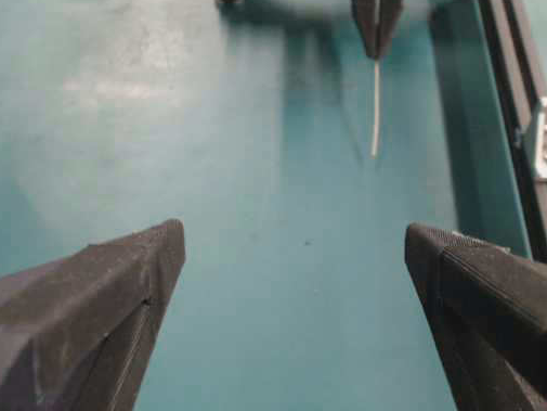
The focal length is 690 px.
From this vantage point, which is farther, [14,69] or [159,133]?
[14,69]

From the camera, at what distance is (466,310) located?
0.402ft

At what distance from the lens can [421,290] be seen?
0.153 meters

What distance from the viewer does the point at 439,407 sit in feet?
0.933

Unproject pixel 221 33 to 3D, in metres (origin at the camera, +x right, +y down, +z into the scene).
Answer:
(-0.033, -0.108, 0.433)

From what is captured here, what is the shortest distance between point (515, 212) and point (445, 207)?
3.5cm

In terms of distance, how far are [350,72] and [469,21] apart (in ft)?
0.315

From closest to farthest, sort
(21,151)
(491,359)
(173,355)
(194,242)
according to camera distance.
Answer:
1. (491,359)
2. (173,355)
3. (194,242)
4. (21,151)

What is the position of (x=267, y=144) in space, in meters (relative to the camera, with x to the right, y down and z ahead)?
(-0.004, -0.033, 0.374)

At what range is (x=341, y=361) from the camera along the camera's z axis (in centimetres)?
29.6

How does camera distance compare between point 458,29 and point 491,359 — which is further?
point 458,29

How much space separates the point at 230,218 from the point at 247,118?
7.1 centimetres

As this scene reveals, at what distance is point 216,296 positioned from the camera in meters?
0.314

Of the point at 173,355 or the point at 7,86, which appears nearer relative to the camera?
the point at 173,355

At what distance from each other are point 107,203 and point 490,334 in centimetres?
26.4

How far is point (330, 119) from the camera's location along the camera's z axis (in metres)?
0.388

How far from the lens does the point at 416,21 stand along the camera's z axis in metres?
0.446

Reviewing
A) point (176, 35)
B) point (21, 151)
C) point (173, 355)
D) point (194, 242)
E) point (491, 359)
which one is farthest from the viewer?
point (176, 35)

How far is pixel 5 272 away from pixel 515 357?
0.270 metres

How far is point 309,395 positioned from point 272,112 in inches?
6.62

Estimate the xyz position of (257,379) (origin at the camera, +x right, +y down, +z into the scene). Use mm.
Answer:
(-7, 73, 290)

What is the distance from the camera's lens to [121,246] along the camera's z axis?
0.467ft

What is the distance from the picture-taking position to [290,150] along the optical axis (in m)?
0.373
